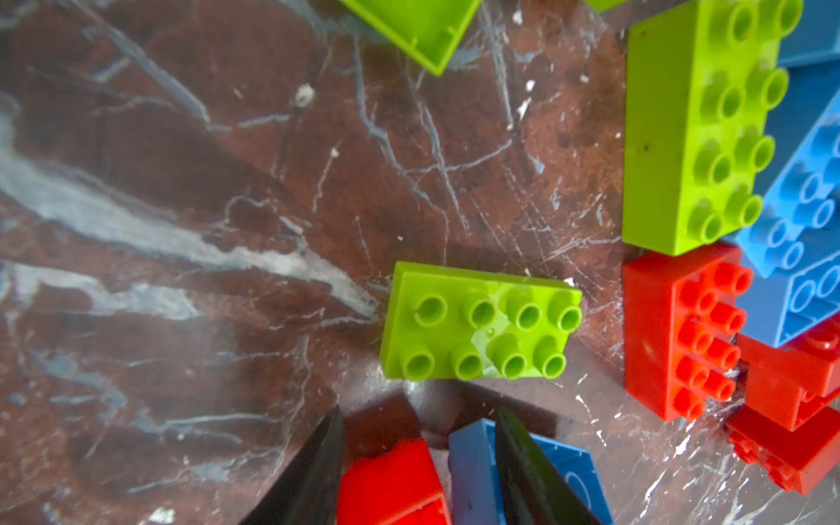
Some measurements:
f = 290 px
Does the studs-up green brick seen at <470, 325> lie closer than 1.7 centimeters to the tips of the claw?
A. Yes
B. No
-> B
Relative to the claw's center line in the wrist camera, how far up or down is the green lego seen at <424, 26>?
A. down 10 centimeters
B. up 10 centimeters
-> B
How far apart are the fingertips and the red lego seen at <684, 320>?
A. 20 centimeters
B. 10 centimeters
-> B
